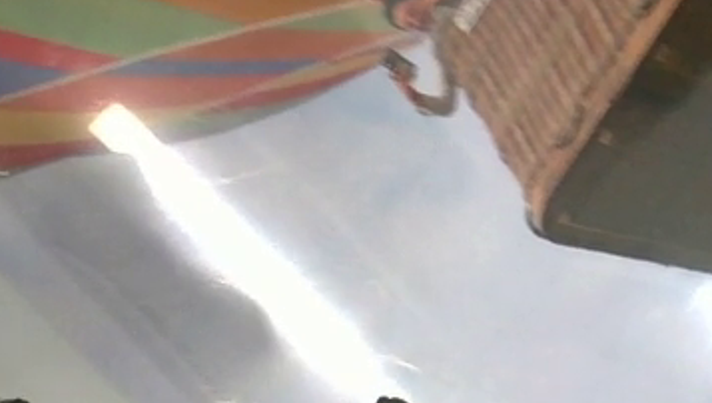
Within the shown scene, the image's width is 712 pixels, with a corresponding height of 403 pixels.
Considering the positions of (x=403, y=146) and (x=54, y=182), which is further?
(x=403, y=146)

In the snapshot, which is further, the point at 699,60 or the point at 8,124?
the point at 699,60

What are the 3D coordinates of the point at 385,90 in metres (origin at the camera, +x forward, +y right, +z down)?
(0.177, 0.005, -0.021)

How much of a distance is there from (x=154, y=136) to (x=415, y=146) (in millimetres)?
54

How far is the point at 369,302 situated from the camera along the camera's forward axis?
18.2 cm

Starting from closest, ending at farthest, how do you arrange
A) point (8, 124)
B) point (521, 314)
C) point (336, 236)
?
point (8, 124), point (336, 236), point (521, 314)

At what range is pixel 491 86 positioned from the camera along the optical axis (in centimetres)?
18.6

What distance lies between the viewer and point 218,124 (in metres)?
0.164

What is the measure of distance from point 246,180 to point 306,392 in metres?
0.046

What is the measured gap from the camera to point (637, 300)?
0.209 m

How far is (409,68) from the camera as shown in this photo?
179 mm

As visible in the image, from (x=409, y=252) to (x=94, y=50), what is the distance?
0.247 ft

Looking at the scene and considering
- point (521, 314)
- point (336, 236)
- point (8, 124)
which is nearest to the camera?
point (8, 124)

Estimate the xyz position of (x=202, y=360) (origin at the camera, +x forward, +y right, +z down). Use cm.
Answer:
(16.8, -3.1, 3.2)

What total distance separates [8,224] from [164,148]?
0.032 m

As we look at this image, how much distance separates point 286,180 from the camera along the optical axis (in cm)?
17.1

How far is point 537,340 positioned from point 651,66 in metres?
0.063

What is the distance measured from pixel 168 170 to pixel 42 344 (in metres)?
0.041

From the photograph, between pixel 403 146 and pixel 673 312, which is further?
pixel 673 312

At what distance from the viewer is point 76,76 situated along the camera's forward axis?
0.152 m

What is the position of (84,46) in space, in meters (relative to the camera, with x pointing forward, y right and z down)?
(0.152, -0.048, -0.028)

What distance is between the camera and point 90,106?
0.503 feet

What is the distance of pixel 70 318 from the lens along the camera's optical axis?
0.156 meters
